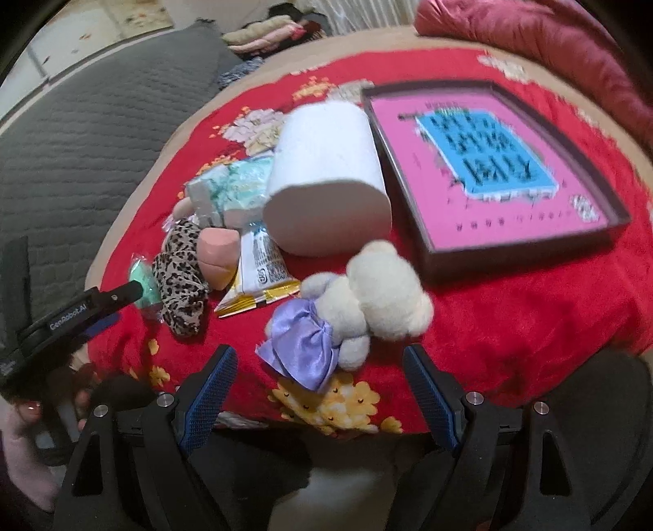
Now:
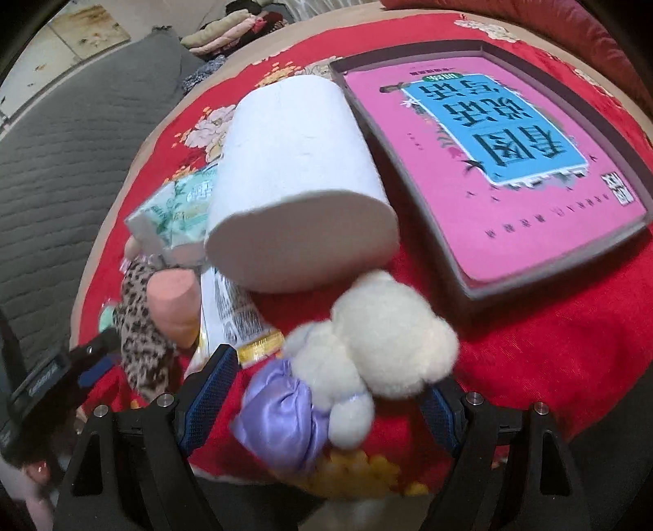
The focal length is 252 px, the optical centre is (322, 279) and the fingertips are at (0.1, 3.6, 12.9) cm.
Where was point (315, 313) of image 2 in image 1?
[328, 268]
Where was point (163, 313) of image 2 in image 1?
[210, 256]
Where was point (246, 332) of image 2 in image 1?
[275, 276]
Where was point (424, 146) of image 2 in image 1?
[423, 166]
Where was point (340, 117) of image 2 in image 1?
[363, 136]
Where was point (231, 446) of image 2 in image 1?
[259, 366]
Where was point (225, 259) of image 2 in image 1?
[274, 217]
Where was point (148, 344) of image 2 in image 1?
[190, 281]
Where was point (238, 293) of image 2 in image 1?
[273, 249]
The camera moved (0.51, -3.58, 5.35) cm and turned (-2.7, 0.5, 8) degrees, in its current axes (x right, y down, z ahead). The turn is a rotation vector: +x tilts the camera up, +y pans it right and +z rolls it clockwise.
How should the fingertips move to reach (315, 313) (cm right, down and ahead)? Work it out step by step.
Same point in image 1: (328, 268)
Lens distortion: small
Corrected for the turn = (328, 268) rotated by (2.7, -0.5, -8) degrees = (323, 256)
Disparity in y = 256 - 313 = -57 px
Pixels from centre = 256 - 279 = -23 px
Depth = (focal length * move down - pixels from centre * move ahead) / disparity = (252 * (-3.58) - (-23) * 5.35) / (-57) = (-902.16 - (-123.05)) / (-57) = -779.11 / (-57) = 13.7 cm
Right of the camera = (x - centre x) * depth / focal length = (315 - 322) * 13.7 / 252 = -0.4 cm
Down from the camera = (y - centre y) * depth / focal length = (313 - 279) * 13.7 / 252 = 1.8 cm
Offset = (right, down, depth) - fingertips = (-0.4, 1.8, 13.7) - (0.1, 3.6, 12.9) = (-0.5, -1.8, 0.8) cm
Between the fingers? maybe
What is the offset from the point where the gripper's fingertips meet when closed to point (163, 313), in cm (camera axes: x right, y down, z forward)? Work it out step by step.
Same point in image 1: (210, 256)
Lens distortion: too large to triangulate
Depth by eye ≈ 13.2 cm
Right of the camera ≈ -9.8 cm
Down from the camera ≈ 2.1 cm
Offset = (right, down, depth) - fingertips = (-9.8, 2.1, 13.2) - (0.1, 3.6, 12.9) = (-9.9, -1.5, 0.3) cm
Between the fingers? no
